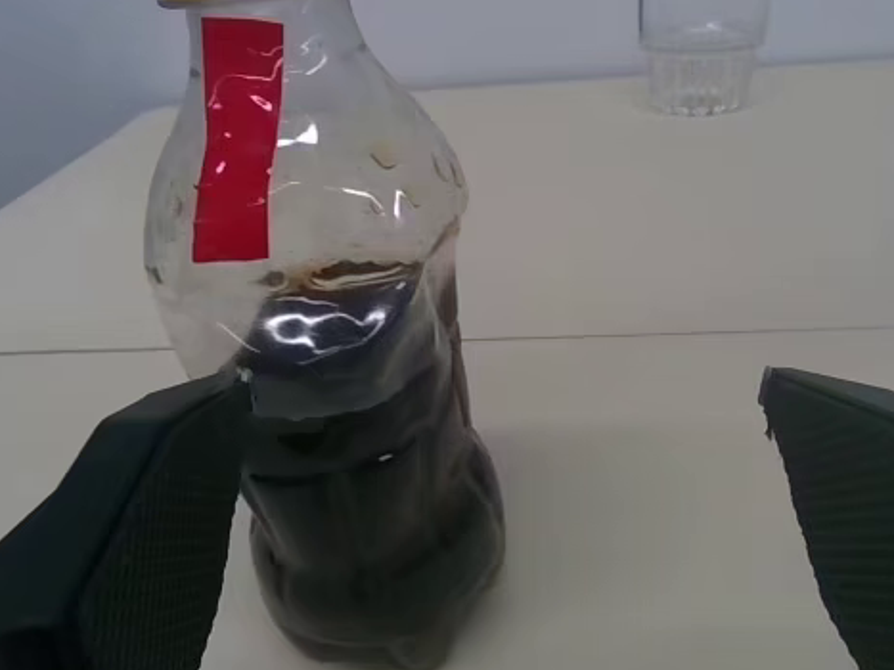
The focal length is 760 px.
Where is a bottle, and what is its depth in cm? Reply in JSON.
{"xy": [345, 502], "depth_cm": 14.4}
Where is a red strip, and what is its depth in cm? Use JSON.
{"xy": [244, 50], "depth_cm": 11.4}
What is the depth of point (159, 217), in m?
0.128
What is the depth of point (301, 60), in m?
0.117
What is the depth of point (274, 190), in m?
0.120
